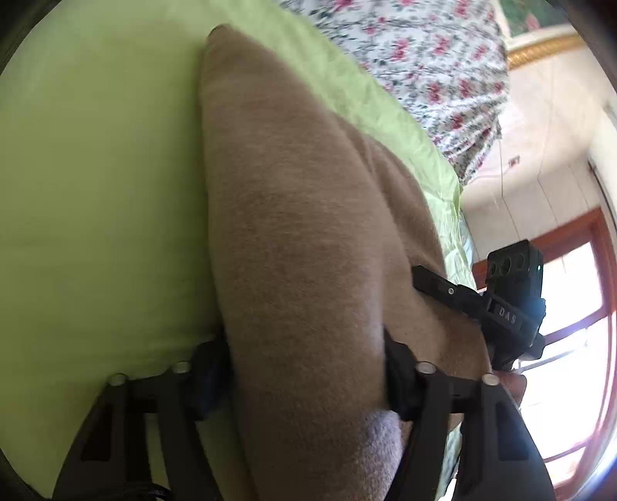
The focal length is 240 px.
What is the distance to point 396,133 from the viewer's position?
32.6cm

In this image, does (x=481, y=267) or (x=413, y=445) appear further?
(x=481, y=267)

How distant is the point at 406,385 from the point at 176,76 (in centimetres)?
22.5

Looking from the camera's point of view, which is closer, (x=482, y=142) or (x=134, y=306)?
(x=134, y=306)

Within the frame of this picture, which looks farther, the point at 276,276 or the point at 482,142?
the point at 482,142

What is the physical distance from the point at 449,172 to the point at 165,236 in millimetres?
723

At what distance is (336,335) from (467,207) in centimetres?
204.5

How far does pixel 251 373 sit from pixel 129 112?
152 millimetres

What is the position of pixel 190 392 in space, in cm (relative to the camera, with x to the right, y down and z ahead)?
(-3.9, 4.5, 6.4)

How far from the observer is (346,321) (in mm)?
80

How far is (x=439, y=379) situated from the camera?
0.065 m

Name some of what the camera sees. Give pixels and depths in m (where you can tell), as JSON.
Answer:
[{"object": "green bedsheet", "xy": [96, 193]}, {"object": "tan fleece garment", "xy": [309, 231], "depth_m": 0.087}]

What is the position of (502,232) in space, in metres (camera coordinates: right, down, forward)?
(1.711, -0.235, 1.533)

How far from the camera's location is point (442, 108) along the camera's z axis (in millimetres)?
408

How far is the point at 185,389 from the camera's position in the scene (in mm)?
64

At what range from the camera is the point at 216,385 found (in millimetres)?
74

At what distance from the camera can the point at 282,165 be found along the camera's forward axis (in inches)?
3.72

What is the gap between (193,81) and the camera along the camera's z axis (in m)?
0.122
